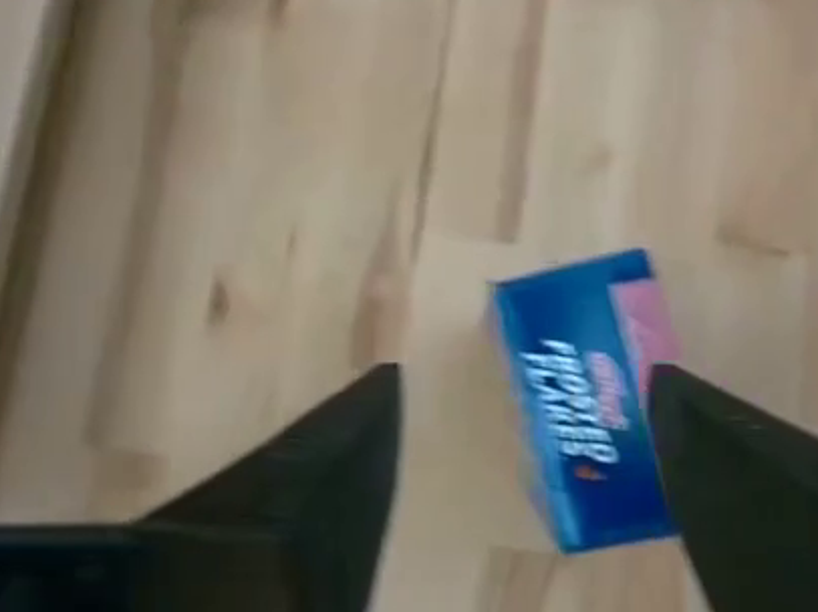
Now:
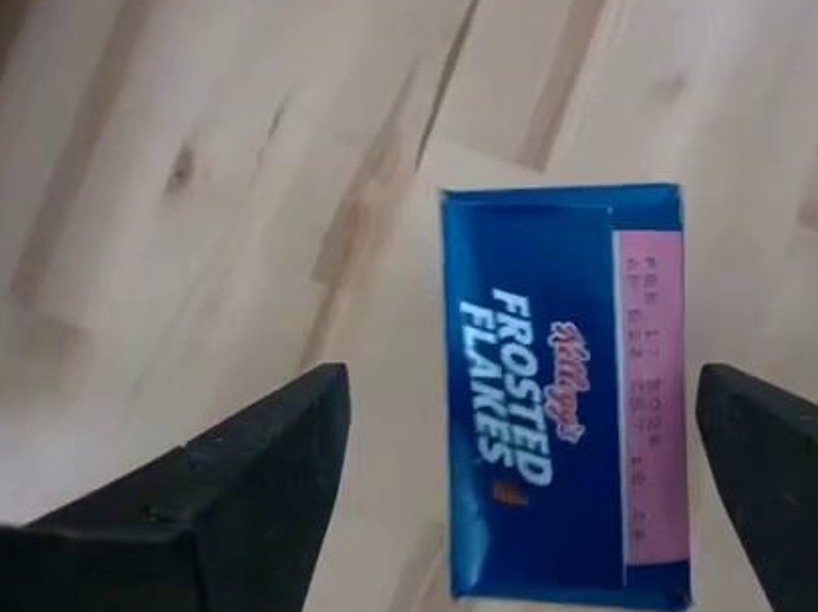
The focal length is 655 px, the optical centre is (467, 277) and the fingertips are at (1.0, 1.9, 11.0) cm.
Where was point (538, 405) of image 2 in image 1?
[596, 411]
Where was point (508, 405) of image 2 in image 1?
[575, 415]
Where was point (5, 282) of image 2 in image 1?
[78, 429]
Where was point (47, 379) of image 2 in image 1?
[128, 504]
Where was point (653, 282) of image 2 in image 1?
[646, 314]
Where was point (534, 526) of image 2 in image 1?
[610, 491]
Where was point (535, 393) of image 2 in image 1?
[593, 403]
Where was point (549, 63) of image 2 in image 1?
[503, 158]
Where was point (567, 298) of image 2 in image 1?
[592, 336]
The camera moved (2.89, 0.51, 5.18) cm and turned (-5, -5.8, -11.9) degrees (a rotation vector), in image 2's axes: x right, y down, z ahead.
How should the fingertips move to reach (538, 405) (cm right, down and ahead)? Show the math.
Same point in image 1: (596, 411)
Lens distortion: small
Without the rotation = (596, 411) rotated by (5, 5.8, 11.9) degrees = (638, 386)
Parallax in x = 638 - 538 = 100 px
Pixels from centre = 638 - 467 = 171 px
Depth = (focal length * move right - pixels from centre * move ahead) / parallax = (655 * 2.89 - 171 * 5.18) / 100 = (1892.95 - 885.78) / 100 = 1007.17 / 100 = 10.1 cm
Right of the camera = (x - centre x) * depth / focal length = (538 - 467) * 10.1 / 655 = 1.1 cm
Down from the camera = (y - centre y) * depth / focal length = (405 - 277) * 10.1 / 655 = 2.0 cm
From the fingertips = (right, down, depth) - fingertips = (1.1, 2.0, 10.1) - (1.0, 1.9, 11.0) = (0.1, 0.1, -0.9) cm
Between the fingers? yes
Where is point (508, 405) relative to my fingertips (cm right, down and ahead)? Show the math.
Same point in image 1: (575, 415)
Lens distortion: small
Without the rotation = (575, 415) rotated by (5, 5.8, 11.9) degrees = (616, 385)
Parallax in x = 616 - 508 = 108 px
Pixels from centre = 616 - 467 = 149 px
Depth = (focal length * move right - pixels from centre * move ahead) / parallax = (655 * 2.89 - 149 * 5.18) / 108 = (1892.95 - 771.82) / 108 = 1121.13 / 108 = 10.4 cm
Right of the camera = (x - centre x) * depth / focal length = (508 - 467) * 10.4 / 655 = 0.7 cm
Down from the camera = (y - centre y) * depth / focal length = (405 - 277) * 10.4 / 655 = 2.0 cm
From the fingertips = (right, down, depth) - fingertips = (0.7, 2.0, 10.4) - (1.0, 1.9, 11.0) = (-0.3, 0.1, -0.6) cm
Between the fingers? yes
